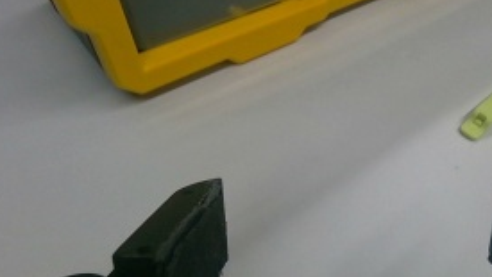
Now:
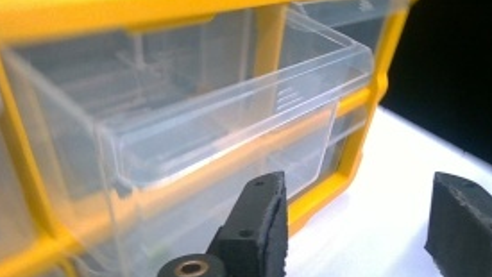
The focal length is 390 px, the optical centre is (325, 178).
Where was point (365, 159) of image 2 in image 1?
out of view
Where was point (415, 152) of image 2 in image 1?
out of view
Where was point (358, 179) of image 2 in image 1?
out of view
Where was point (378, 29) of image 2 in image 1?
out of view
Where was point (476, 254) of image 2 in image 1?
on the gripper
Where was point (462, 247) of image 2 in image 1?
on the gripper
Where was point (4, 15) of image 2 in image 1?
out of view
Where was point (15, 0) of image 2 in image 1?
out of view
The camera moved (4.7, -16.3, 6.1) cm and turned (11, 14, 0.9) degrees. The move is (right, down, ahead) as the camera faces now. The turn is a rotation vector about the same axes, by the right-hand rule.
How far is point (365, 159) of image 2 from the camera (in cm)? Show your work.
Same point in image 1: out of view, so can't triangulate
Depth ≈ 45.3 cm
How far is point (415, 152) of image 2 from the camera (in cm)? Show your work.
Same point in image 1: out of view, so can't triangulate
Depth ≈ 49.2 cm
